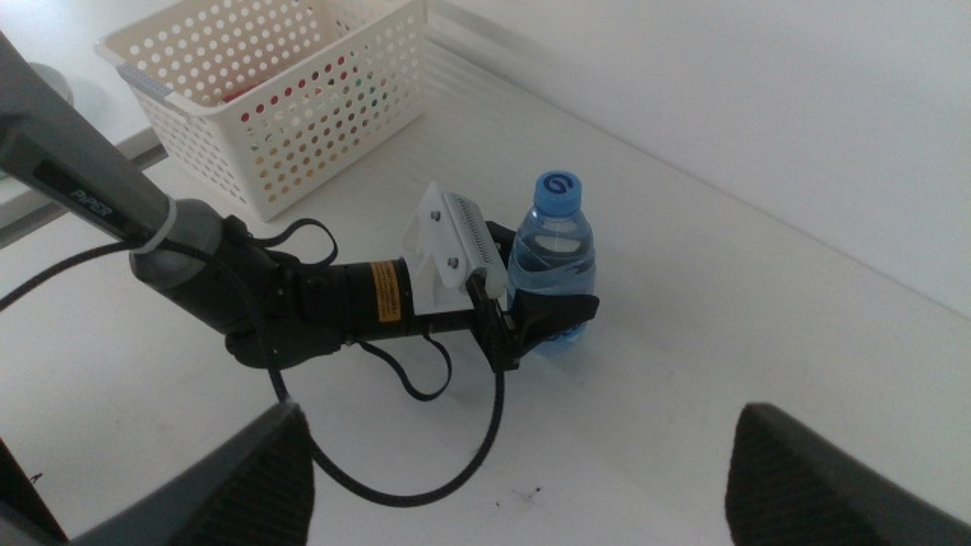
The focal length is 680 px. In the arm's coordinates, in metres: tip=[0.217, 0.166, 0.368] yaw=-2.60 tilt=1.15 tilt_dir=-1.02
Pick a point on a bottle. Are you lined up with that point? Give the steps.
Bottle: pixel (551, 257)
Where the gripper would land if lowered vertically: below the picture
Offset right in the picture ≈ 0.035 m
Offset up in the picture ≈ 0.287 m
Picture right, in the arm's axes = (cos(yaw), sin(yaw)) = (cos(-2.60), sin(-2.60)) = (-0.857, -0.516)
Picture up, in the arm's axes = (-sin(yaw), cos(yaw)) = (0.516, -0.857)
Move = offset right · picture right + offset up · picture up = 0.035 · (-0.857, -0.516) + 0.287 · (0.516, -0.857) = (0.118, -0.264) m
New position = tip + move = (0.217, 0.166) + (0.118, -0.264) = (0.335, -0.098) m
Length of the move = √(0.118² + (-0.264)²) = 0.289 m
Lined up (within 0.02 m)? 0.289 ≥ 0.02, so no
